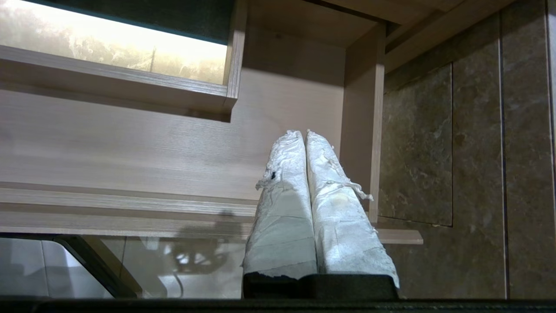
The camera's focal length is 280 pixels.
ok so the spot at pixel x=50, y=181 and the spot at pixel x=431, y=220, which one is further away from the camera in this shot spot at pixel x=431, y=220
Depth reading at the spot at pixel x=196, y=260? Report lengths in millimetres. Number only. 733
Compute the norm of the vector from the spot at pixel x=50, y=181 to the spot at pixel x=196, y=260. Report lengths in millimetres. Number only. 393
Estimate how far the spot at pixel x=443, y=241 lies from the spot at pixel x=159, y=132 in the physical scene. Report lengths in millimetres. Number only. 553
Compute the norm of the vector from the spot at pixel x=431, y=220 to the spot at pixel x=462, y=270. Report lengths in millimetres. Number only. 101
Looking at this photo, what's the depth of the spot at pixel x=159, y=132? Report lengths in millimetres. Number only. 514
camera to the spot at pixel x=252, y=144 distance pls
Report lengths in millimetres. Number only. 566
